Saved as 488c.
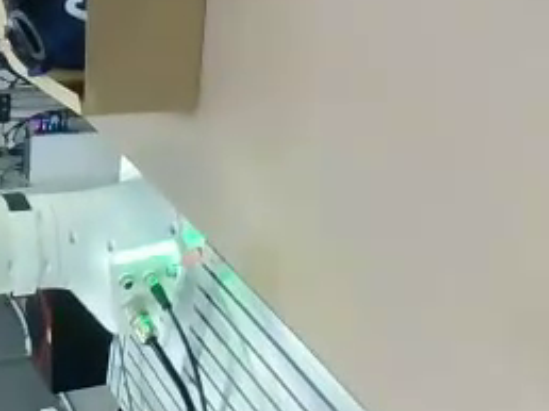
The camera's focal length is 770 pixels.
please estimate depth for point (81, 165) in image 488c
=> 258.9 centimeters.
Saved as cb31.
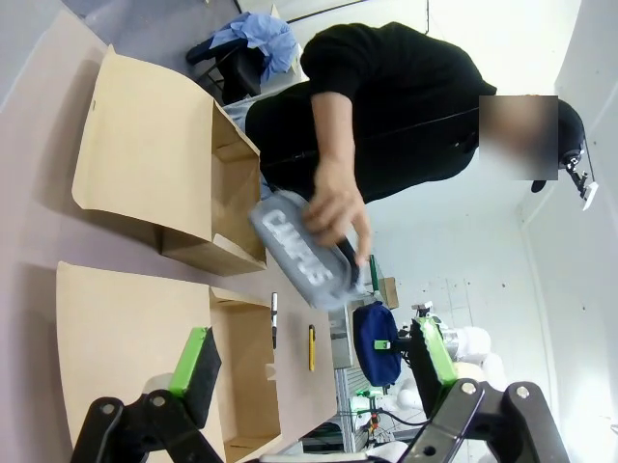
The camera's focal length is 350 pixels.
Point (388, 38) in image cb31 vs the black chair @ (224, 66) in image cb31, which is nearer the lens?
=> Point (388, 38) in image cb31.
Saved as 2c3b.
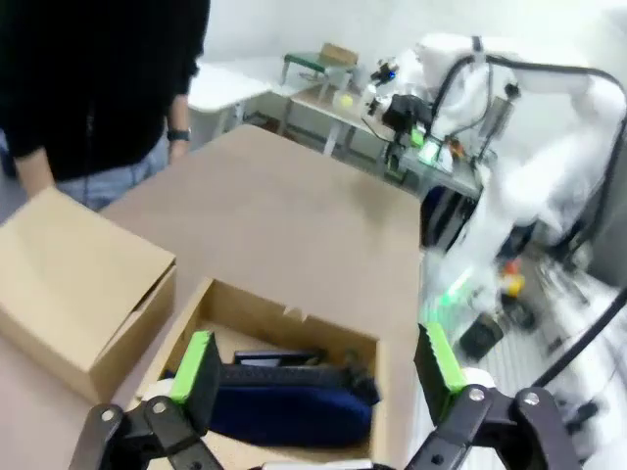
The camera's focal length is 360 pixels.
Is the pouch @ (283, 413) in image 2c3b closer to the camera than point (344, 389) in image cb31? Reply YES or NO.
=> YES.
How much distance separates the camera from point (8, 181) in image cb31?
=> 23.9 centimeters.
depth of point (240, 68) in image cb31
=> 202.3 centimeters.
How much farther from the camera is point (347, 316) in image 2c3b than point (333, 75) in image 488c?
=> 14.2 centimeters.
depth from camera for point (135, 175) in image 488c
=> 92.1 centimeters.
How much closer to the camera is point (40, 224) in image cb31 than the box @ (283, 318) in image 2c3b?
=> 16.2 centimeters.
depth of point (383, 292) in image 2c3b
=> 62.8 centimeters.
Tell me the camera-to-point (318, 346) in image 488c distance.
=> 43.7 centimeters.
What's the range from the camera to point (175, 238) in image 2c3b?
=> 56.9 centimeters.
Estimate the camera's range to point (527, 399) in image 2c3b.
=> 8.1 centimeters.
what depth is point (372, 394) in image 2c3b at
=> 33.3 centimeters.
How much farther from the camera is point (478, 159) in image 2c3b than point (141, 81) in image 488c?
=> 169.0 centimeters.
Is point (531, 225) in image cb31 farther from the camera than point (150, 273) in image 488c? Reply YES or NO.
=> YES.
